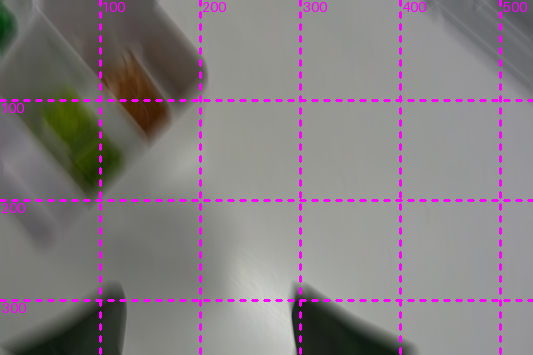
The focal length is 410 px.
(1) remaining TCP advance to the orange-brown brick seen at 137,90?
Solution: That'd be 8.2 inches.
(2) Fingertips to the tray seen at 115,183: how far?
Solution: 5.0 inches away.
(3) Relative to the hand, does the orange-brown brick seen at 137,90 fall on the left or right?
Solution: I'm going with left.
